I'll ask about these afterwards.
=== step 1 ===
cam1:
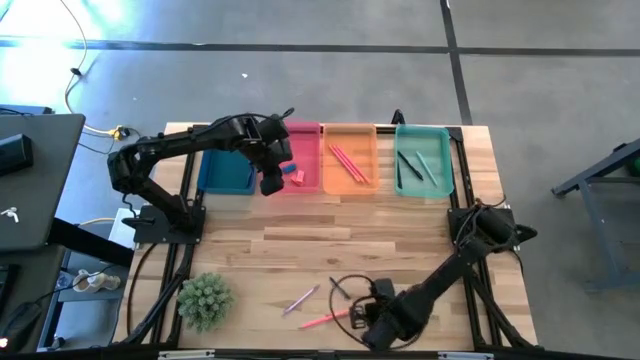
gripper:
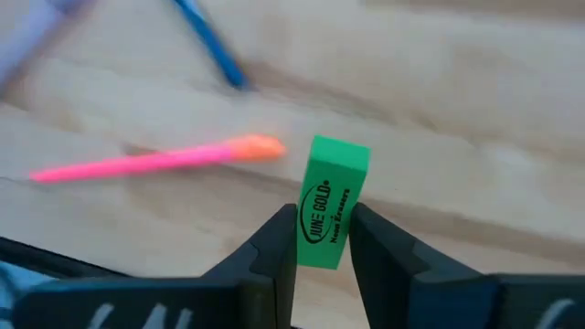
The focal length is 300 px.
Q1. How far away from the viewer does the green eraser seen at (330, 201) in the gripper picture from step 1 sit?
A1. 0.095 meters

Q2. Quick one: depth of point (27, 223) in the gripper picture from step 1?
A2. 0.216 meters

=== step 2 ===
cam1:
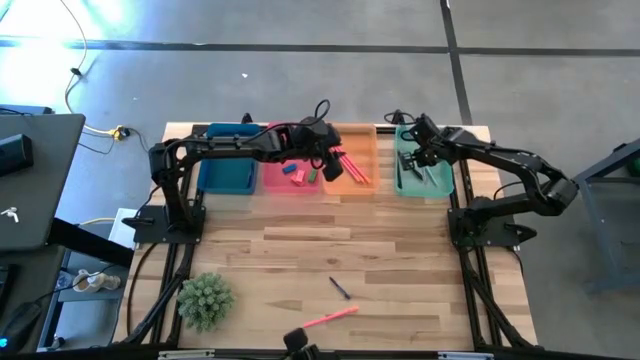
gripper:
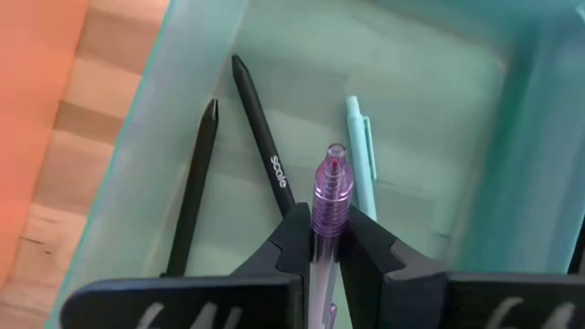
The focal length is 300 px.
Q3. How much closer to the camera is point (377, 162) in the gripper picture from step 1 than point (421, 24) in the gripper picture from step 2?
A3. 0.040 meters

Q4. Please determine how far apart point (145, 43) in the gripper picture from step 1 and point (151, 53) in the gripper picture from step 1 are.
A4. 0.006 meters

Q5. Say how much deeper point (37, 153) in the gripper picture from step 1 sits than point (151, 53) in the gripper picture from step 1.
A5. 0.037 meters

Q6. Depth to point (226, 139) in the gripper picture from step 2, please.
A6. 0.177 meters

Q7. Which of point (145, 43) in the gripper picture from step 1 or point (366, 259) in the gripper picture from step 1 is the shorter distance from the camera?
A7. point (366, 259) in the gripper picture from step 1

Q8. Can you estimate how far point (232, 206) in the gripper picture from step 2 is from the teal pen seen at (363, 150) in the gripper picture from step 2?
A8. 0.085 meters

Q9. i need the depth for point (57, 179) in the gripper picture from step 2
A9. 0.170 meters

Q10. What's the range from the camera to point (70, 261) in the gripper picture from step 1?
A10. 0.216 meters

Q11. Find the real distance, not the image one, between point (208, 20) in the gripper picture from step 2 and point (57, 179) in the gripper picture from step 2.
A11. 0.129 meters

